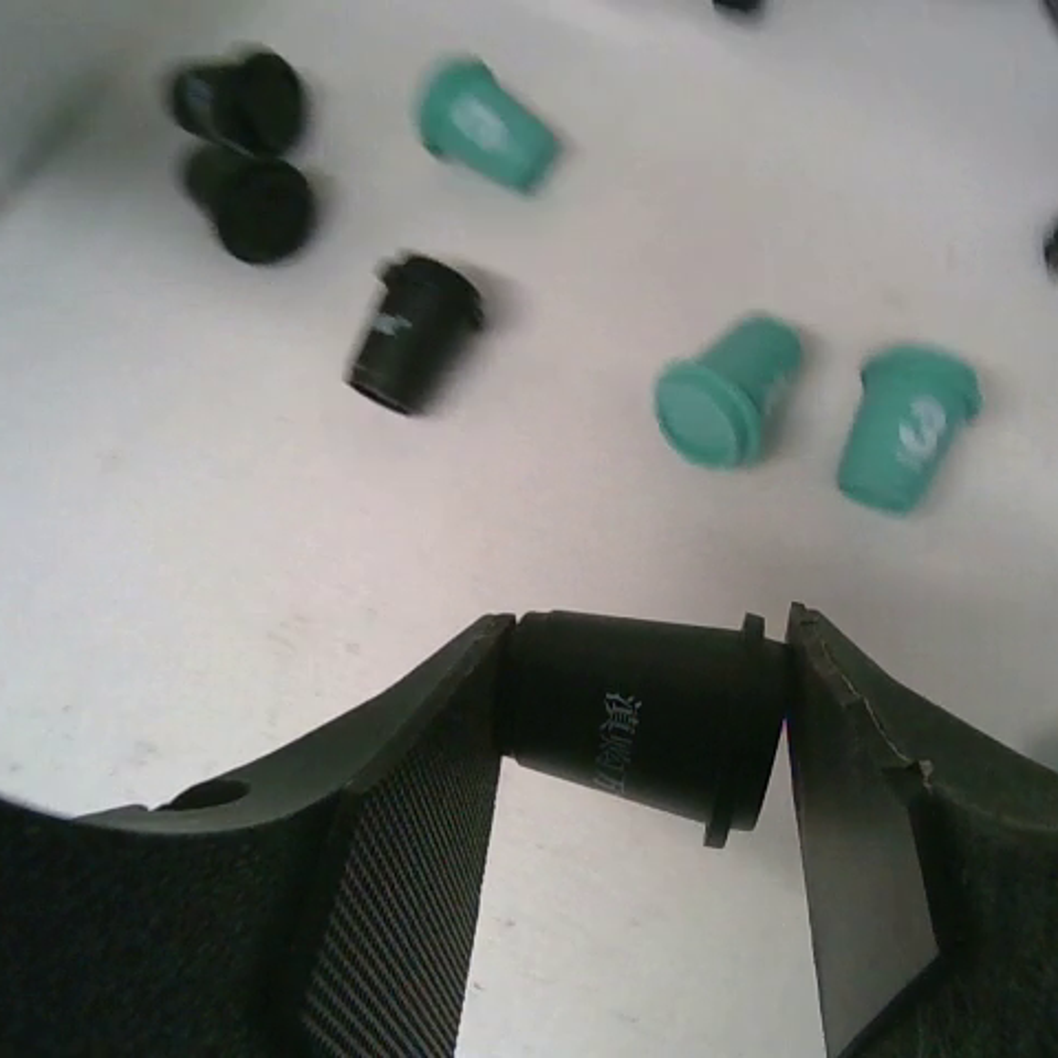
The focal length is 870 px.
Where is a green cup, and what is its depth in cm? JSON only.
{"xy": [477, 126], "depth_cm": 29.3}
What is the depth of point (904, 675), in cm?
24.4
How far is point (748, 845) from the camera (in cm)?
22.8
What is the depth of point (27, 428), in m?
0.28
